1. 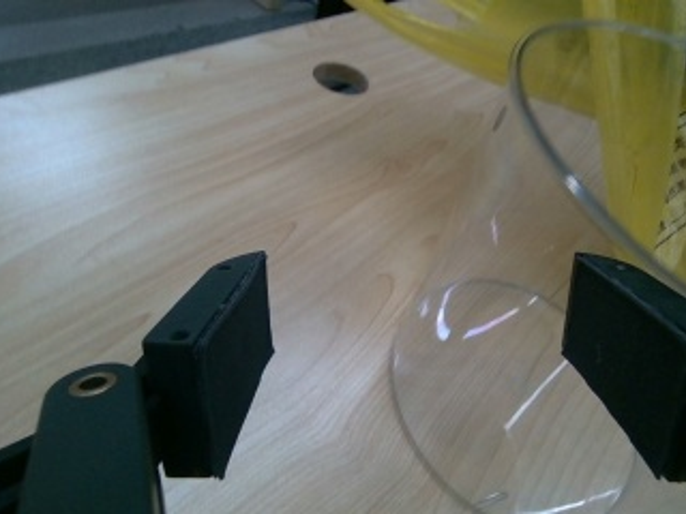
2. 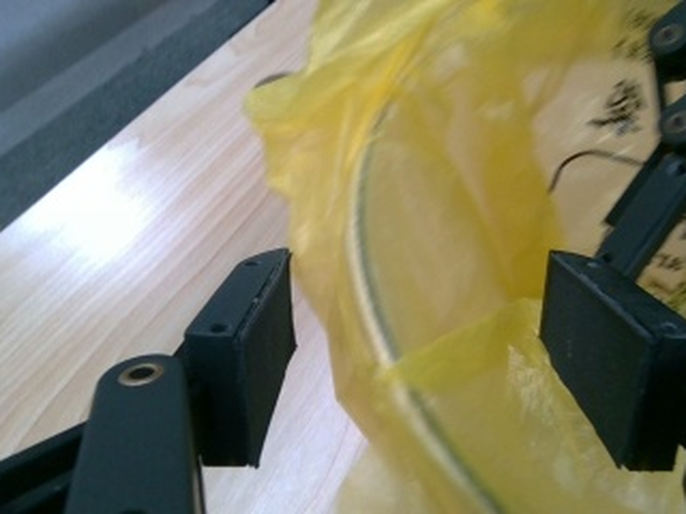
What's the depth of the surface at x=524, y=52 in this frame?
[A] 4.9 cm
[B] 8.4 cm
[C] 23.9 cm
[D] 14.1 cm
D
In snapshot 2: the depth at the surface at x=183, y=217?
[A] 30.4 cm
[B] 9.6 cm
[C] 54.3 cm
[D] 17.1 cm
A
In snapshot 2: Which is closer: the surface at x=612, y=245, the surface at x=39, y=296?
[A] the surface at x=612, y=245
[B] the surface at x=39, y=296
A
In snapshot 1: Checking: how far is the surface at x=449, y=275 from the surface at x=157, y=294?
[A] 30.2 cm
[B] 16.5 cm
B
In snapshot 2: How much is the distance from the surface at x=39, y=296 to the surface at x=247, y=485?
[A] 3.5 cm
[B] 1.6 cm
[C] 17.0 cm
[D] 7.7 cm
C
